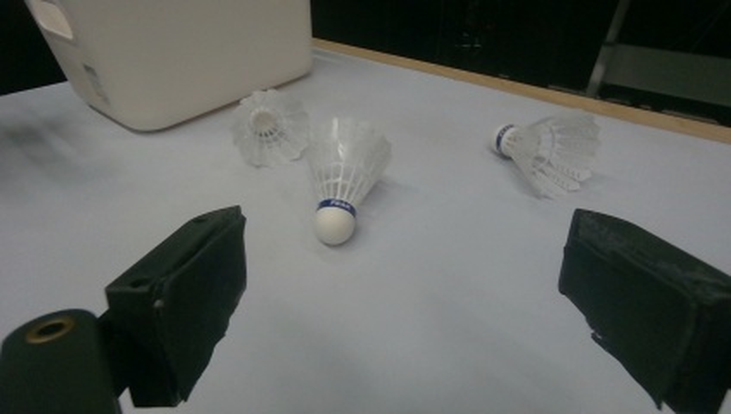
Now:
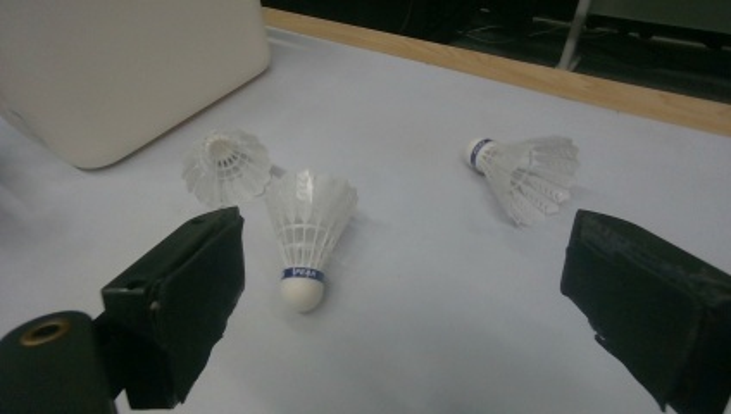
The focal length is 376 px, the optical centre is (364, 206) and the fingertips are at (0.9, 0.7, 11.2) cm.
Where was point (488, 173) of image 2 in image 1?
[512, 156]
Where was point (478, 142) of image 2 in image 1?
[501, 129]
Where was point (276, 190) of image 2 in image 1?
[319, 135]
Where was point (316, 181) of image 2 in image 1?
[357, 127]
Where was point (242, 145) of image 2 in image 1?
[284, 116]
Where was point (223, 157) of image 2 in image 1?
[264, 130]
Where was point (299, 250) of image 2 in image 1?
[335, 185]
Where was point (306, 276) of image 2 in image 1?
[341, 207]
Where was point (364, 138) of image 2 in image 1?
[396, 127]
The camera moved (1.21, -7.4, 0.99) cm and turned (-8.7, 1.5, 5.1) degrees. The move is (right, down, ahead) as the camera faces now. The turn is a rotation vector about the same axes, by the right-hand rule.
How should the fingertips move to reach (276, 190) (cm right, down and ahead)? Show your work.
Same point in image 1: (319, 135)
Lens distortion: small
Without the rotation = (319, 135) rotated by (8.7, -1.5, -5.1) degrees = (298, 78)
Parallax in y = 78 - 190 = -112 px
Pixels from centre = 78 - 206 = -128 px
Depth = (focal length · move down - pixels from centre · move ahead) / parallax = (376 · (-7.4) - (-128) · 0.99) / (-112) = (-2782.4 - (-126.72)) / (-112) = -2655.68 / (-112) = 23.7 cm
Right of the camera = (x - centre x) · depth / focal length = (276 - 364) · 23.7 / 376 = -5.5 cm
Down from the camera = (y - centre y) · depth / focal length = (190 - 206) · 23.7 / 376 = -1.0 cm
Offset = (right, down, depth) - fingertips = (-5.5, -1.0, 23.7) - (0.9, 0.7, 11.2) = (-6.4, -1.7, 12.5) cm
If I closed now, would that point be between the fingertips? no
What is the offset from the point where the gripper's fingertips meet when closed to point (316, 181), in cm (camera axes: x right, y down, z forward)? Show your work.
Same point in image 1: (357, 127)
Lens distortion: small
Without the rotation = (357, 127) rotated by (8.7, -1.5, -5.1) degrees = (337, 66)
Parallax in y = 66 - 181 = -115 px
Pixels from centre = 66 - 206 = -140 px
Depth = (focal length · move down - pixels from centre · move ahead) / parallax = (376 · (-7.4) - (-140) · 0.99) / (-115) = (-2782.4 - (-138.6)) / (-115) = -2643.8 / (-115) = 23.0 cm
Right of the camera = (x - centre x) · depth / focal length = (316 - 364) · 23.0 / 376 = -2.9 cm
Down from the camera = (y - centre y) · depth / focal length = (181 - 206) · 23.0 / 376 = -1.5 cm
Offset = (right, down, depth) - fingertips = (-2.9, -1.5, 23.0) - (0.9, 0.7, 11.2) = (-3.8, -2.2, 11.8) cm
If I closed now, would that point be between the fingertips? no
